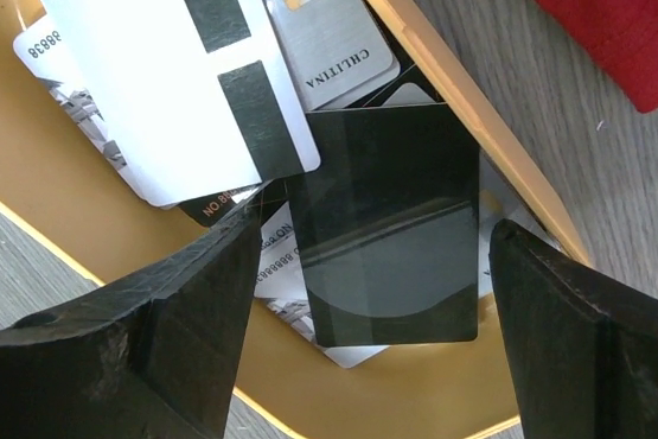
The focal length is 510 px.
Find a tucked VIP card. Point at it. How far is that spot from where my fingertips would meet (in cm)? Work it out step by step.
Where the fingertips would meet: at (372, 227), depth ≈ 14.9 cm
Tucked VIP card: at (383, 205), depth ≈ 14.4 cm
Ahead = object depth - fingertip depth = 14.4 - 14.9 = -0.5 cm
Right of the fingertips ≈ 0.3 cm
Down from the fingertips ≈ -0.7 cm
Total distance = √(ahead² + right² + down²) = √((-0.5)² + 0.3² + (-0.7)²) = 0.9 cm
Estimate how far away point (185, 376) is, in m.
0.095
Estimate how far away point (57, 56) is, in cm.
13.0
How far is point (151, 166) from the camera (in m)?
0.142
